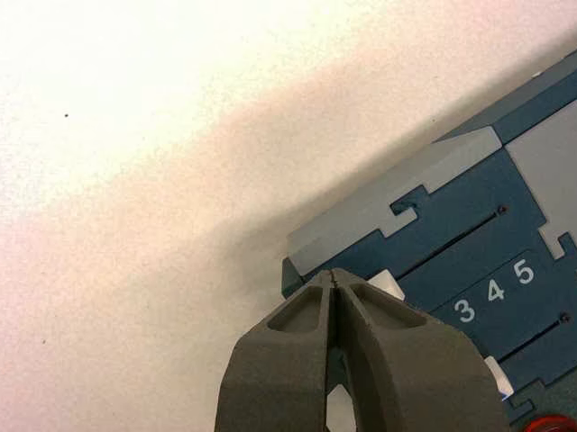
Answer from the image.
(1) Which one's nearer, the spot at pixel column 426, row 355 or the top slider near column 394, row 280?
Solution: The spot at pixel column 426, row 355
